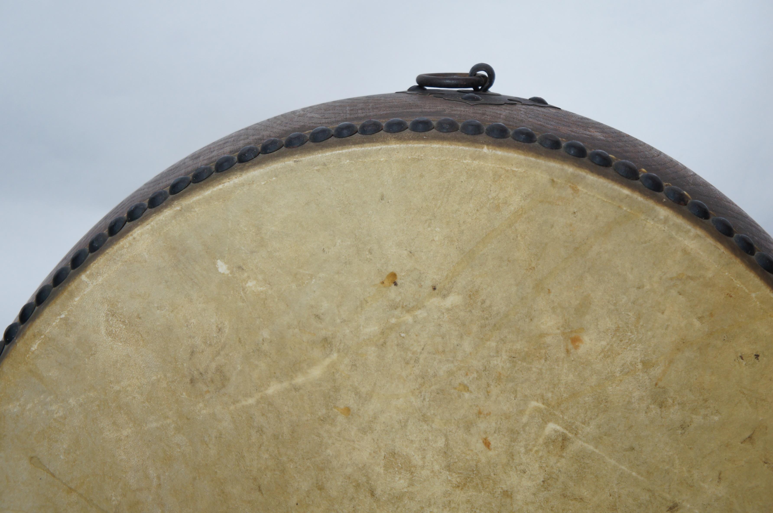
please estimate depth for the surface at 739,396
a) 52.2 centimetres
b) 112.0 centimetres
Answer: a)
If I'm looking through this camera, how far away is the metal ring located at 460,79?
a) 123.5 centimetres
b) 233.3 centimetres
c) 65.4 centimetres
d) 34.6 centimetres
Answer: c)
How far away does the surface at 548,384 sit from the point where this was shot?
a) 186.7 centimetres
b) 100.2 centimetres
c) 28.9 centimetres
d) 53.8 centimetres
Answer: d)
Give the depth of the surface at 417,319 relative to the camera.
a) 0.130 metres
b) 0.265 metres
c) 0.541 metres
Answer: c)
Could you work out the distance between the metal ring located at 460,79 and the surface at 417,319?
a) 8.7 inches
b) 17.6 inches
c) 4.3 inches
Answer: a)
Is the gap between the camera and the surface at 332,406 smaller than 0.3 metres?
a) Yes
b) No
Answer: b)
